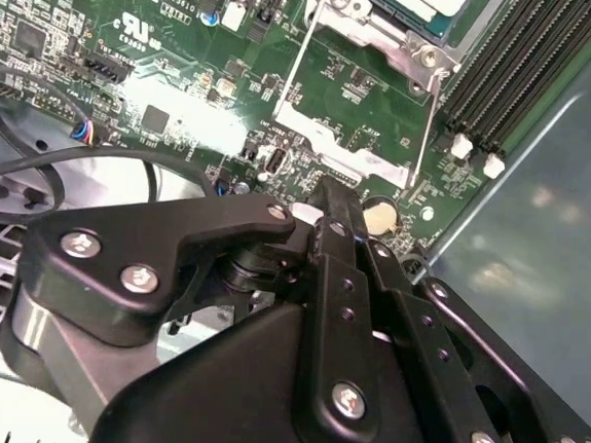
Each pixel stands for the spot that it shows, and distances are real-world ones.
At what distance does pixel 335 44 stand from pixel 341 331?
0.474ft

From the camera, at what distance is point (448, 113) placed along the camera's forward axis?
0.193 metres

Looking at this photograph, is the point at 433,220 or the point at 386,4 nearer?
the point at 386,4

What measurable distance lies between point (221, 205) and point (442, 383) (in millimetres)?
64

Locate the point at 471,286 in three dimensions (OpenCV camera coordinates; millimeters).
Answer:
(86, 32, 197)

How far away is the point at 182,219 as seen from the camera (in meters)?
0.091

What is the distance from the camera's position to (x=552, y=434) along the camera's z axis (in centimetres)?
7.9

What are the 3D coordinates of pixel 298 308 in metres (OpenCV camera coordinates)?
(0.001, 0.019, 0.087)

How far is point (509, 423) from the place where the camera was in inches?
3.56

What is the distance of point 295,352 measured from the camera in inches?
2.99

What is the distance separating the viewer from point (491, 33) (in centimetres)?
17.8

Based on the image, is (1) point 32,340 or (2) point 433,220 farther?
(2) point 433,220

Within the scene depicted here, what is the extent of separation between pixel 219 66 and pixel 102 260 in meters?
0.139

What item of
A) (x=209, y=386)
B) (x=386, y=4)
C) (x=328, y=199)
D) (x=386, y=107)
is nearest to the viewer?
(x=209, y=386)

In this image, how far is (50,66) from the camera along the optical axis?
0.602 ft

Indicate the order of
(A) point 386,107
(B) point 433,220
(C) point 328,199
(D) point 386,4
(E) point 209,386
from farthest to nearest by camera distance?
(B) point 433,220 > (A) point 386,107 > (D) point 386,4 > (C) point 328,199 > (E) point 209,386

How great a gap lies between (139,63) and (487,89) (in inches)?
6.34

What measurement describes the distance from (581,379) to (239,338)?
12.1cm

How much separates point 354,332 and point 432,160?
15.4 cm

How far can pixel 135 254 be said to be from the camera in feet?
0.244

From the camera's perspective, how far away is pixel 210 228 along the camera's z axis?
0.092m

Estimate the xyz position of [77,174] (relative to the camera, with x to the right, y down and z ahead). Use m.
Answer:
(-0.119, -0.026, 0.224)

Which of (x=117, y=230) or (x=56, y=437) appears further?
(x=56, y=437)
